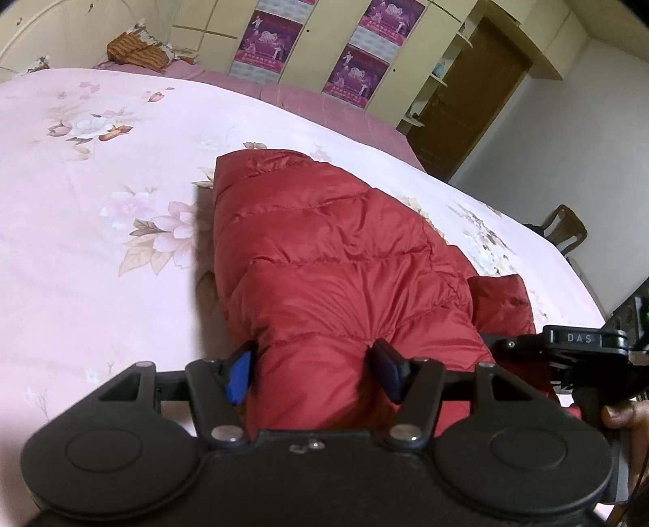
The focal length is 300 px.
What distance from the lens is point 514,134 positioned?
235.6cm

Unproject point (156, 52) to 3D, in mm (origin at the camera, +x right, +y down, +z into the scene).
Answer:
(-800, -1097, 1022)

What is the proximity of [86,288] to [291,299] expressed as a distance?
0.423ft

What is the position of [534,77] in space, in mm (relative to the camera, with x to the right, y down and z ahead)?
(2239, -2052, 2024)

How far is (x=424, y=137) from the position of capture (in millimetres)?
2701

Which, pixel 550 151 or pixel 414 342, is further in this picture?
pixel 550 151

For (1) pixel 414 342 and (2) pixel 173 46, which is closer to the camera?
(1) pixel 414 342

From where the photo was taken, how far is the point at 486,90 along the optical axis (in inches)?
89.57

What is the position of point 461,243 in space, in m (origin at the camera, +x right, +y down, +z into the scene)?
(0.226, -0.049, 0.442)

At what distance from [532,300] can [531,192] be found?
7.950 feet

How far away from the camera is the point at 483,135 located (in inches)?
105.70

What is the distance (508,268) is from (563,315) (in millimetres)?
204

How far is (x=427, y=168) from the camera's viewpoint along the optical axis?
2.991m

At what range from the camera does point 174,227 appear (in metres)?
0.209

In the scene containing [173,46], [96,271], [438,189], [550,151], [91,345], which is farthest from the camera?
[550,151]

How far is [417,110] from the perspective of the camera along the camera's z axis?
2474 millimetres

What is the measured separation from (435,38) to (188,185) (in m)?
2.394

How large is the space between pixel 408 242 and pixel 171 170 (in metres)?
0.221

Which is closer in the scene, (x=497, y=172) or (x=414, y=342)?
(x=414, y=342)

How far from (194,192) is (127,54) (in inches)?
54.43

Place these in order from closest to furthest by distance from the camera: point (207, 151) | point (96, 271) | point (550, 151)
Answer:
1. point (96, 271)
2. point (207, 151)
3. point (550, 151)

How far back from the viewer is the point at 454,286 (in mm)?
175

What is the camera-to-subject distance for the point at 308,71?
6.018 feet
